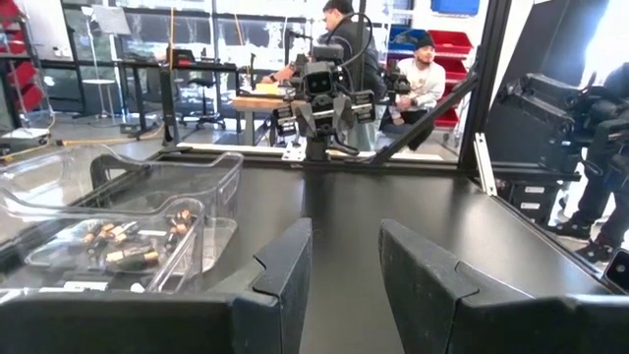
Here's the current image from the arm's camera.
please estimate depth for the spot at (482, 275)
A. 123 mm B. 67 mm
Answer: B
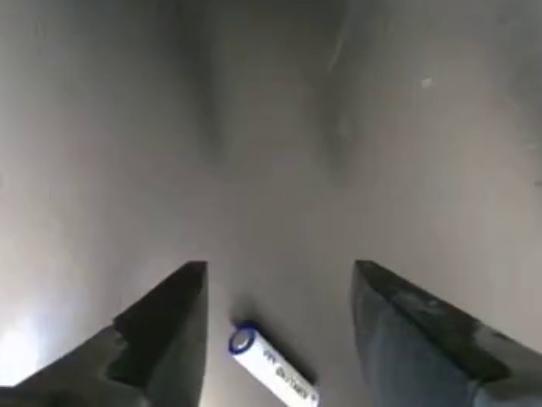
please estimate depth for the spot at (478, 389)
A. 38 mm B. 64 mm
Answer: B
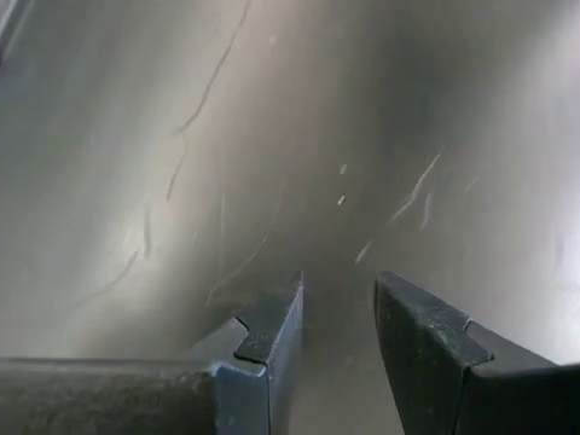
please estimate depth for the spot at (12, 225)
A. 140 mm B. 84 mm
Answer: A
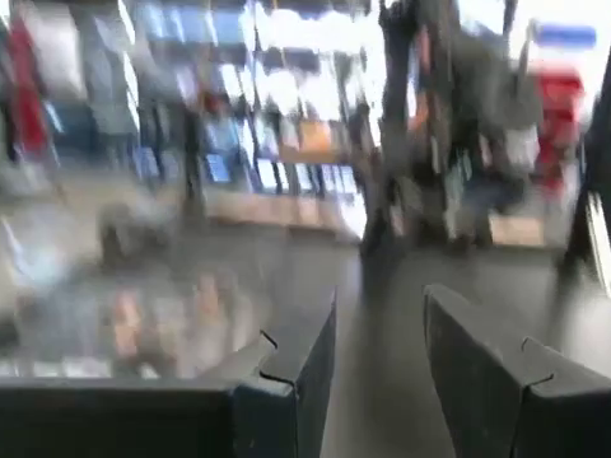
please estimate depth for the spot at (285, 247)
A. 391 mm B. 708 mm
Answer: B
